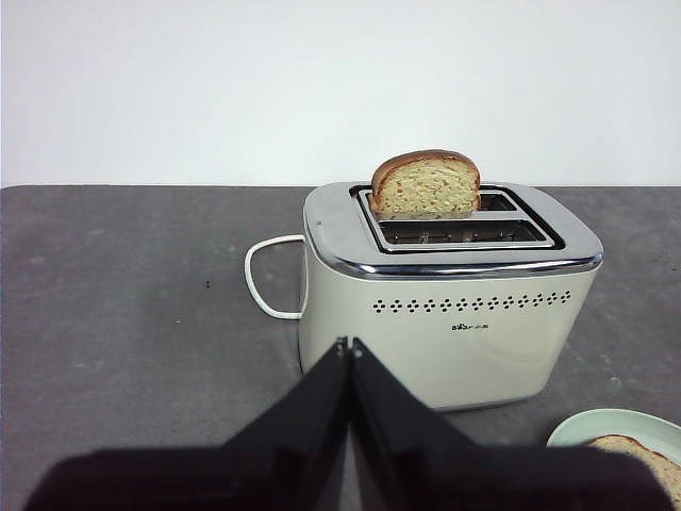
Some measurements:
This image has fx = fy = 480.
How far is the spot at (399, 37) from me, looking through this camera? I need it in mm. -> 771 mm
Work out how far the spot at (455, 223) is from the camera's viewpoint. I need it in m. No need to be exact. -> 0.43 m
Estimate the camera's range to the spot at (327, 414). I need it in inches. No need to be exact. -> 4 in
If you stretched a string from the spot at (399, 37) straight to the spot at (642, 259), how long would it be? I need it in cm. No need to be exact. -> 51 cm
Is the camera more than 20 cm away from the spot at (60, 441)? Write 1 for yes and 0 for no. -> 1
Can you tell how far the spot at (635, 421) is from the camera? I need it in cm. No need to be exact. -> 46 cm
